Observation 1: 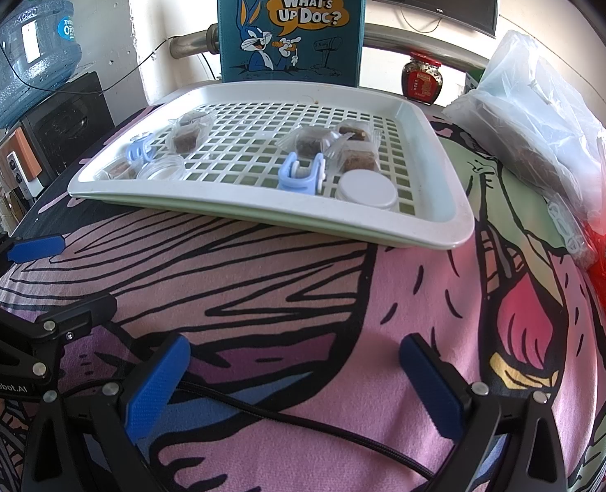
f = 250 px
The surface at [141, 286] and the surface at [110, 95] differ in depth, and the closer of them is the surface at [141, 286].
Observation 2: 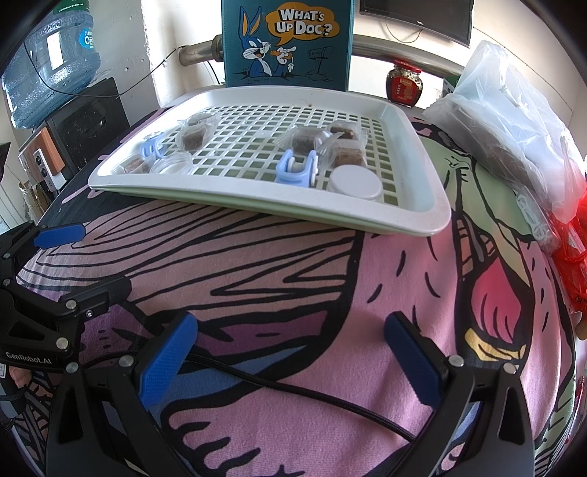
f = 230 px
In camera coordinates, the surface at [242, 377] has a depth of 95 millimeters.
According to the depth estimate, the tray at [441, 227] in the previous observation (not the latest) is 113 millimeters from the camera.
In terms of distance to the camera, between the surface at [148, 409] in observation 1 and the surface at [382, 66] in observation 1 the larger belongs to the surface at [382, 66] in observation 1.
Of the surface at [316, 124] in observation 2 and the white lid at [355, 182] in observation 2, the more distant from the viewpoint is the surface at [316, 124] in observation 2.
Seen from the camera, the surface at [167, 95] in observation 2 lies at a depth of 400 millimeters.
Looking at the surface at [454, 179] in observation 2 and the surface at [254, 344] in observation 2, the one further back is the surface at [454, 179] in observation 2.
